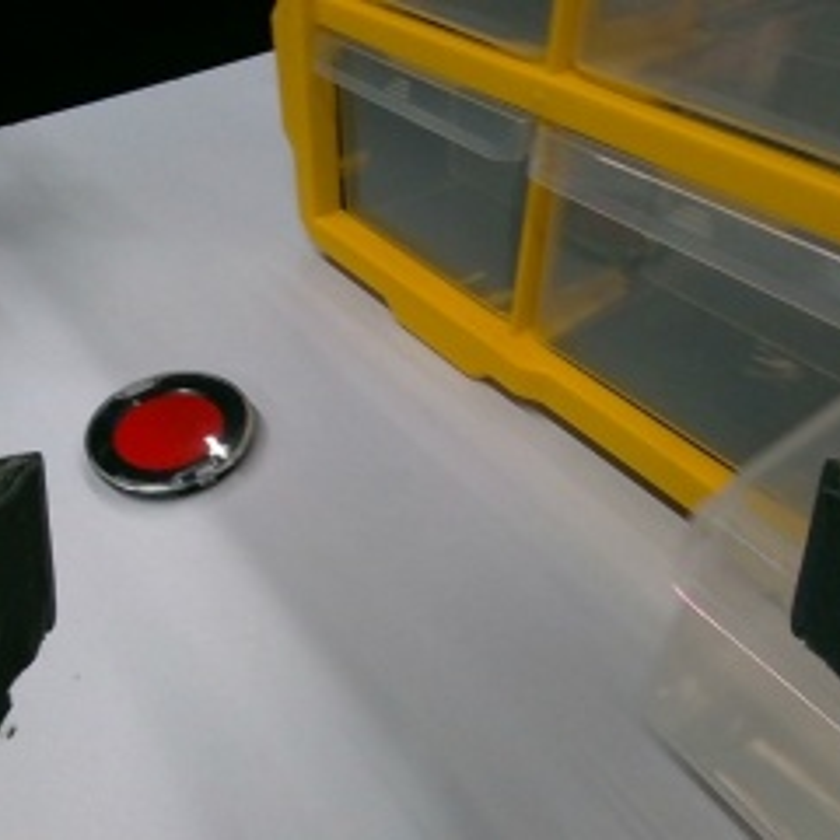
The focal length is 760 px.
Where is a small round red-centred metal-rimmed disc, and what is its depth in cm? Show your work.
Pixel: (169, 439)
Edge pixels: (88, 455), (254, 414)
Span in pixels = √((254 − 88)² + (455 − 414)²) = 171 px
Actual span ≈ 6.2 cm
Depth = focal length × actual span / span in pixels = 760 × 6.2 / 171 = 27.6 cm
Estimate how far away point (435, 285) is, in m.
0.315
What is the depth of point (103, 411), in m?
0.290
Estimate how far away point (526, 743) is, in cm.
20.0
